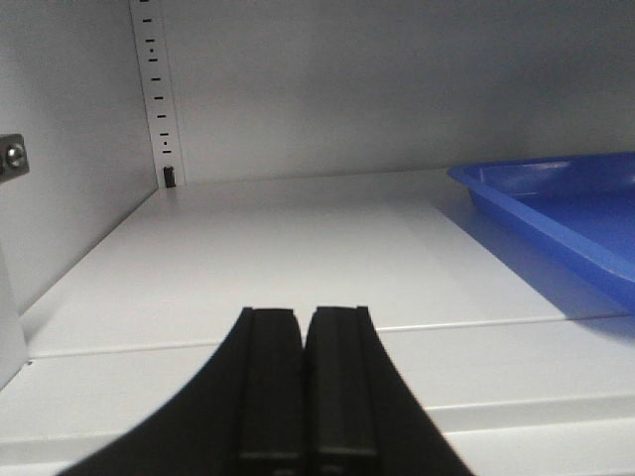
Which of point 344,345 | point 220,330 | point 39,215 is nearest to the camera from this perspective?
point 344,345

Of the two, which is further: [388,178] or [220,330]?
[388,178]

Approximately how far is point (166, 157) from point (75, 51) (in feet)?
0.64

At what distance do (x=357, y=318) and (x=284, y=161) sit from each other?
0.47 m

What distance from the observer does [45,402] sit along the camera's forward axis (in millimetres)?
196

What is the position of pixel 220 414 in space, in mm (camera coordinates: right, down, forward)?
(-13, 31, 76)

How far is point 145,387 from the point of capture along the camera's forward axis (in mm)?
203

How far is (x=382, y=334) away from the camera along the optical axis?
0.23m

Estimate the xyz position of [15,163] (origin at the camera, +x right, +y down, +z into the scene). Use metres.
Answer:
(-0.109, -0.020, 0.184)

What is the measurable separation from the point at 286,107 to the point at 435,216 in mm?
233

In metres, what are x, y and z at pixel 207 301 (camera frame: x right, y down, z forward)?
(-0.056, 0.049, 0.275)

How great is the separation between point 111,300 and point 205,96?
12.44 inches

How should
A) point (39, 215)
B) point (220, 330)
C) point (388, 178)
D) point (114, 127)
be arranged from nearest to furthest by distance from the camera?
point (220, 330), point (39, 215), point (114, 127), point (388, 178)

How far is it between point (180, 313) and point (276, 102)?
1.108 feet

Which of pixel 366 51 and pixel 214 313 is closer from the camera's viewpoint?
pixel 214 313

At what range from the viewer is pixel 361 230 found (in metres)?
0.38

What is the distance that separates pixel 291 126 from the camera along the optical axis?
55.6 centimetres

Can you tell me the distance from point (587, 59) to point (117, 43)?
499 millimetres

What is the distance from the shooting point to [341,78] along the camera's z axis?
0.54 metres

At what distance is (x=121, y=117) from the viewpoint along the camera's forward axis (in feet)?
1.51

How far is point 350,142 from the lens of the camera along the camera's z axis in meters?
0.56

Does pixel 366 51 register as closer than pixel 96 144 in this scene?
No

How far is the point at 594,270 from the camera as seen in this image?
25.0 cm
